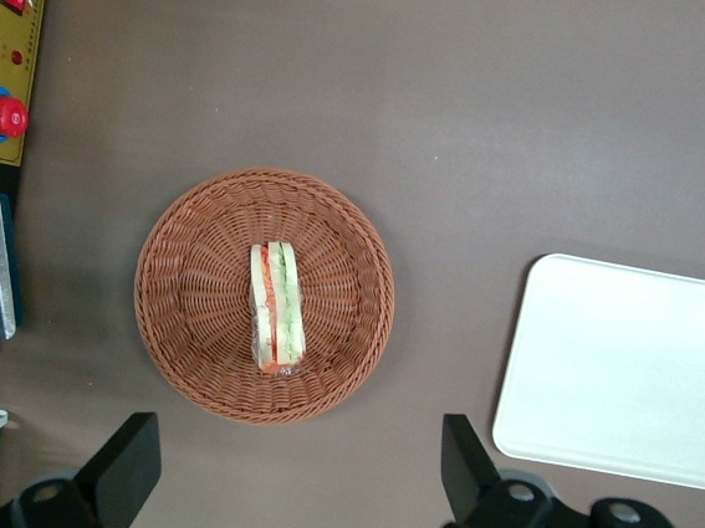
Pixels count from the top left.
depth from camera for the sandwich located at x=277, y=307
Use centimeters. Leave out the unit.
50.4
What's the z-distance of the point at x=478, y=270 from the camera? Use centimeters. Leave out the unit.
59.7
Looking at this photo, what's the depth of the point at x=573, y=312? Use centimeters. Leave out the unit.
60.3
From the viewpoint of this shot, is the point at x=219, y=349 under 110 cm away? Return a boolean.
True
Tell me the distance from the camera to the point at x=525, y=92. Use centimeters. Leave out the unit.
57.6
Give the 3D distance separating the sandwich located at x=277, y=307 and the point at x=284, y=160. Use centimeters. Leave out the unit.
18.5
The point at x=124, y=213 to the point at x=219, y=349, how far? Use centimeters. Leave out the unit.
20.3
